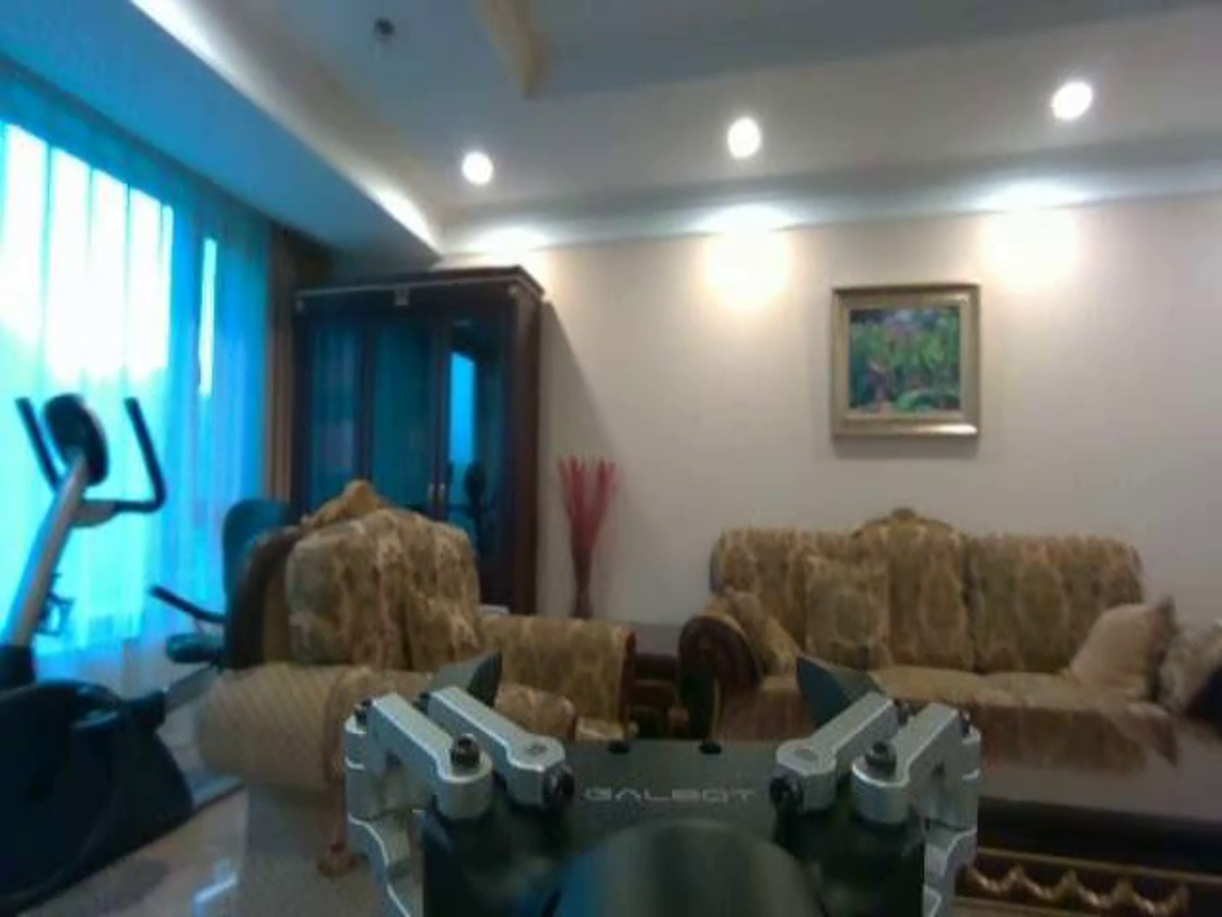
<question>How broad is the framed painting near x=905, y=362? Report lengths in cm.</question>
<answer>80.3cm</answer>
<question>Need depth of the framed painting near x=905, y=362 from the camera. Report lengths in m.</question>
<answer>3.545m</answer>
